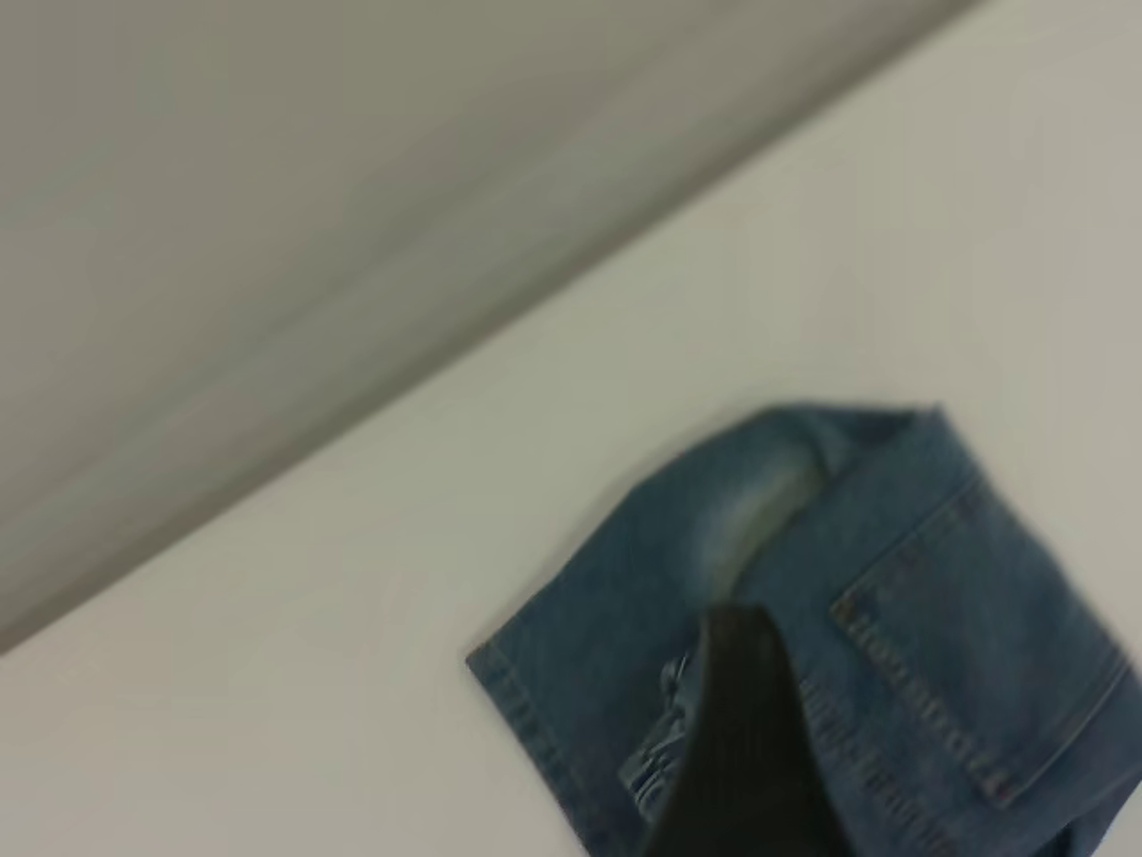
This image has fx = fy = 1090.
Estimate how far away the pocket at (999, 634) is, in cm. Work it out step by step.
Actual span ≈ 10.0 cm
Edges: (910, 710), (1064, 580)
Span in the image = √((1064 - 910)² + (710 - 580)²) = 202 px
Depth = focal length × actual span / span in the image = 1090 × 10.0 / 202 = 54.0 cm
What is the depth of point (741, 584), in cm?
54.3
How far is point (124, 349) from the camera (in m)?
0.53
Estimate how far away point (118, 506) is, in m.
0.63
